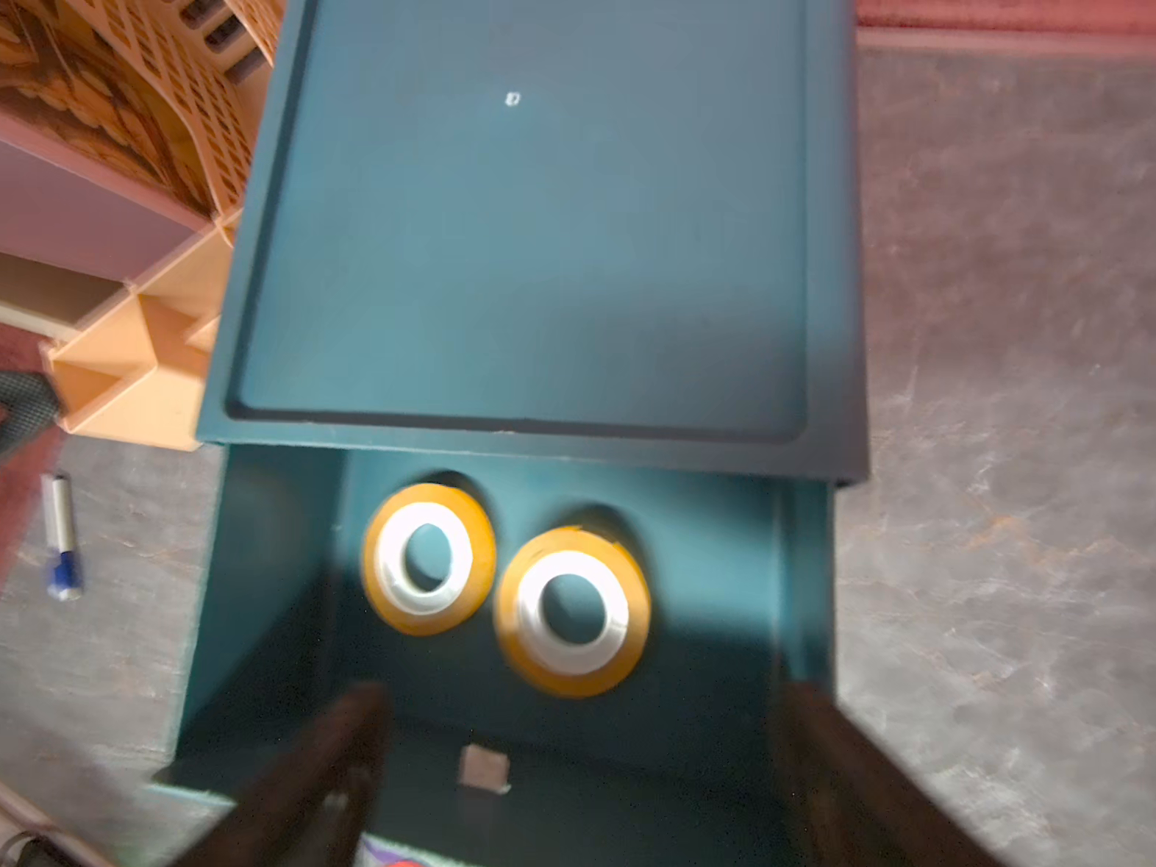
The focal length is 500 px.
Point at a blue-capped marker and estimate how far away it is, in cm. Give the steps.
Location: (65, 580)
Endpoints: (59, 474), (65, 600)
Size in the image = √((65 − 59)² + (600 − 474)²) = 126 px
Physical size ≈ 11.0 cm
Depth = focal length × physical size / size in the image = 500 × 11.0 / 126 = 43.7 cm
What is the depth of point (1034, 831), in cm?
26.0
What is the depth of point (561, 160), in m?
0.141
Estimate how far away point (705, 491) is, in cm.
18.0
